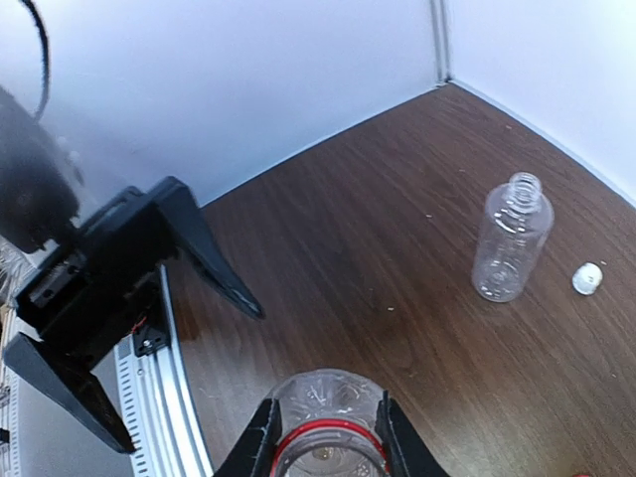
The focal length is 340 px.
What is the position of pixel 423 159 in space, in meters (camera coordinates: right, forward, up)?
(0.170, 0.542, 0.130)

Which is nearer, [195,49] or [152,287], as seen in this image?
[152,287]

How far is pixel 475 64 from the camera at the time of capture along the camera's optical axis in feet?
1.98

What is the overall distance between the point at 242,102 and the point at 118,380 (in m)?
0.52

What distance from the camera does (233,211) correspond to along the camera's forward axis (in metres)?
0.59

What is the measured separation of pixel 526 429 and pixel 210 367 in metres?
0.39

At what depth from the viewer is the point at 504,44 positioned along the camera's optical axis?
0.50 metres

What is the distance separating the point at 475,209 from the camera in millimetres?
455

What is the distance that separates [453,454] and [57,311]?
0.36m

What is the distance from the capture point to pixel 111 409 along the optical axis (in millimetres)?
137

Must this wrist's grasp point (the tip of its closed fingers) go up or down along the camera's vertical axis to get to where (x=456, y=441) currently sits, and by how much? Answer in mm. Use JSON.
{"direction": "down", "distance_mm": 159}

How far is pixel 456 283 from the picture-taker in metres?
0.40

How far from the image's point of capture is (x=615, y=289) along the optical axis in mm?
319

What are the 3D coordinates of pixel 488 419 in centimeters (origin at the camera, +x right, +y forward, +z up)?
(17.5, 29.1, -19.3)

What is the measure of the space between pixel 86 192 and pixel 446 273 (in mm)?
626

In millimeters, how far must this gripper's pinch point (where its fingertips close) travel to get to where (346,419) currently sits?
7

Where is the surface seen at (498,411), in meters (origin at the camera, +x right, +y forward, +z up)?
(0.187, 0.292, -0.187)

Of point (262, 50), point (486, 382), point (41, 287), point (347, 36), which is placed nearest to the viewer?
point (41, 287)

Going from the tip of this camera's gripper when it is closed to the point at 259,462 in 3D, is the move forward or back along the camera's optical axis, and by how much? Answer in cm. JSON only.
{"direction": "back", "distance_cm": 3.0}

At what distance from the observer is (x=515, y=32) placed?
0.46m

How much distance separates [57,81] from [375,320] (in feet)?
1.97

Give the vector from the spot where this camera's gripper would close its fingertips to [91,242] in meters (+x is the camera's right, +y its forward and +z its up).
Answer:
(-0.120, 0.053, 0.051)

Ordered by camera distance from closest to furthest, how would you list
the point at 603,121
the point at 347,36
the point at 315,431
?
1. the point at 315,431
2. the point at 603,121
3. the point at 347,36

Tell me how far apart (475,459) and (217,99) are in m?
0.65

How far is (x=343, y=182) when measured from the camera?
0.56 meters

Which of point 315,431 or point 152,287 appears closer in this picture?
point 315,431

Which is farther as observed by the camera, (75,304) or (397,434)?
(75,304)
